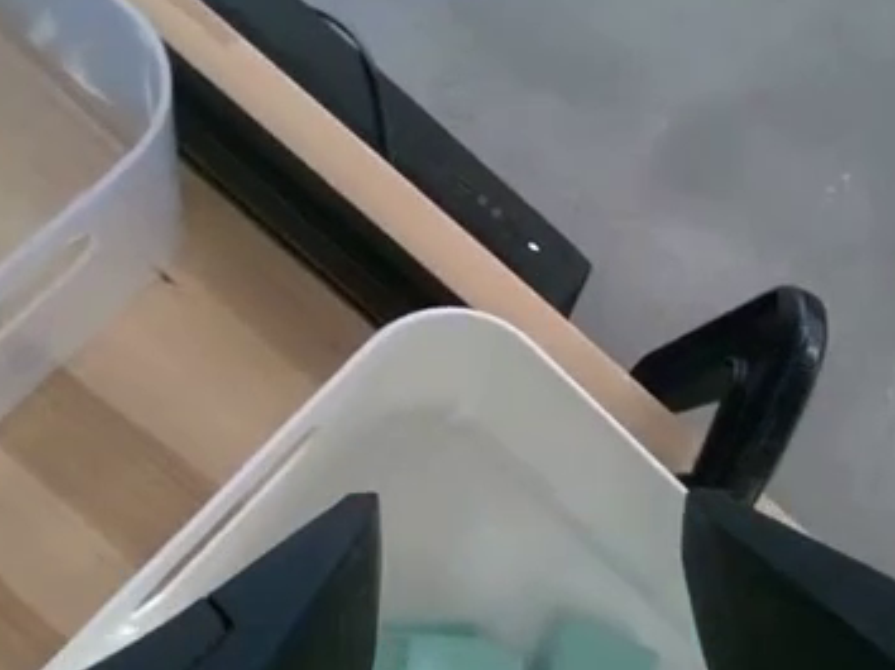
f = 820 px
Moving straight along its axis, the tool tip reaches the level of the white bin at (529, 499) after 5 inches.
For a straight-on approach to the teal block at (595, 668), shift the end effector 1 inch right and 4 inches down.
For the fingertips to be even with the teal block at (595, 668), the arm must advance 4 inches.
